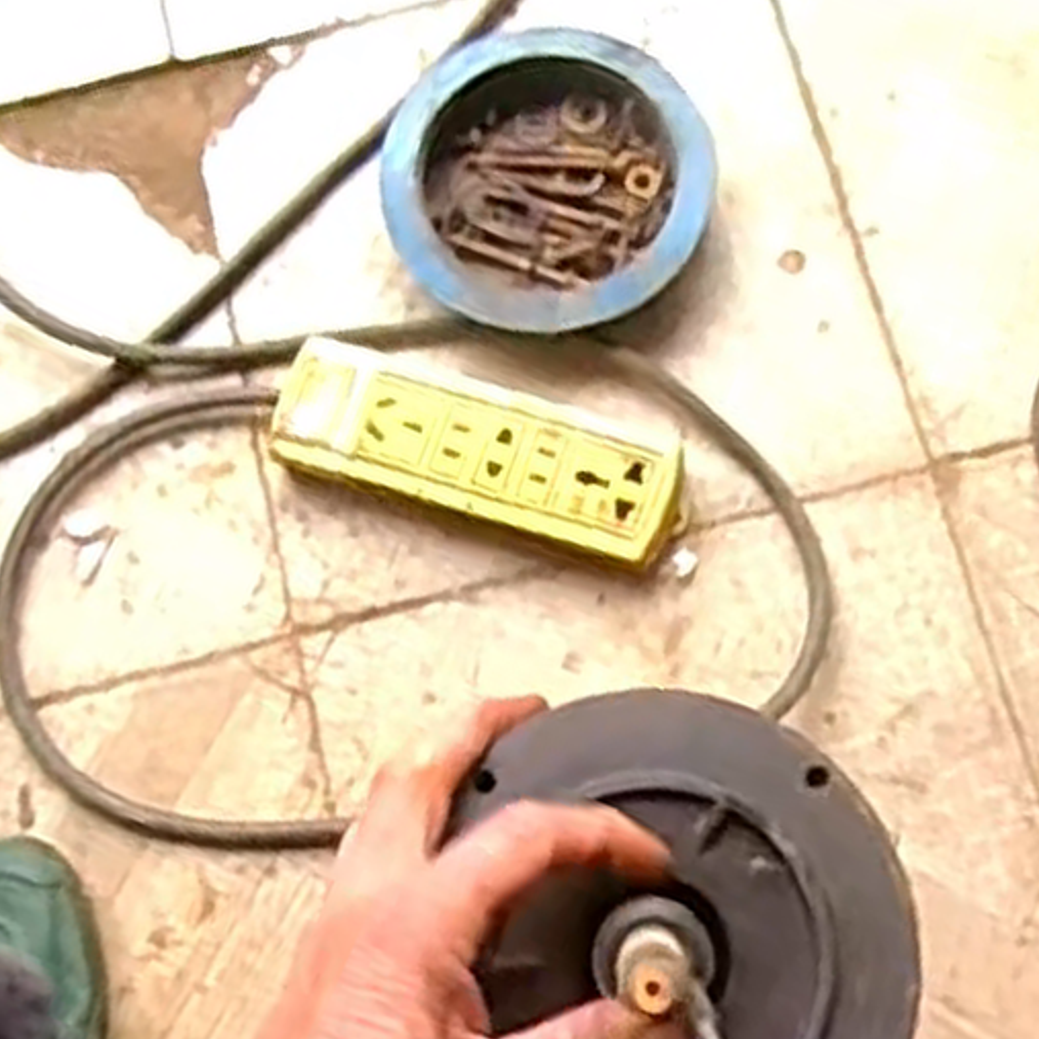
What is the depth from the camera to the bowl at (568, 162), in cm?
76.6
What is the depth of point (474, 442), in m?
0.711
